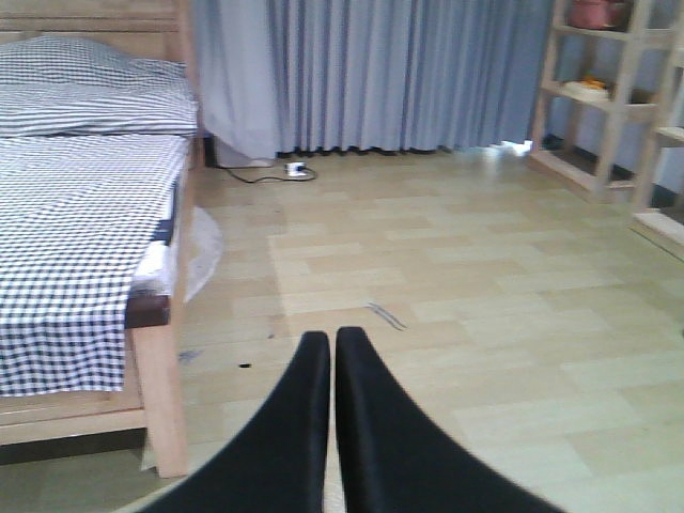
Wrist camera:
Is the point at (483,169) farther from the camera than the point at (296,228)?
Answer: yes
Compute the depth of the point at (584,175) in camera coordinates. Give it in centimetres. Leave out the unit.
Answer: 291
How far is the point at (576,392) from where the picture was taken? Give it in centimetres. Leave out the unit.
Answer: 149
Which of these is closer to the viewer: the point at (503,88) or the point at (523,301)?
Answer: point at (523,301)
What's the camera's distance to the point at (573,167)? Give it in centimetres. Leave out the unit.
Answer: 304
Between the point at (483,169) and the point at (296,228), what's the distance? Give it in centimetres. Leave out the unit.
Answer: 139
